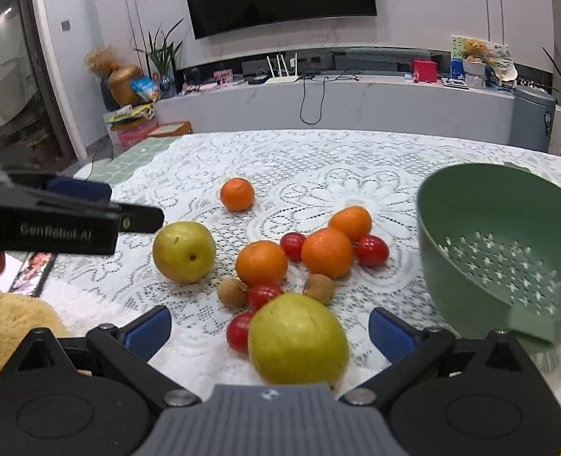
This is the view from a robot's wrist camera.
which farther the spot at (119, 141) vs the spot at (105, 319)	the spot at (119, 141)
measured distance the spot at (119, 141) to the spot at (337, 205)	2.338 metres
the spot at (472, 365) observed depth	0.061 metres
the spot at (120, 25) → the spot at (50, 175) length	2.682 metres
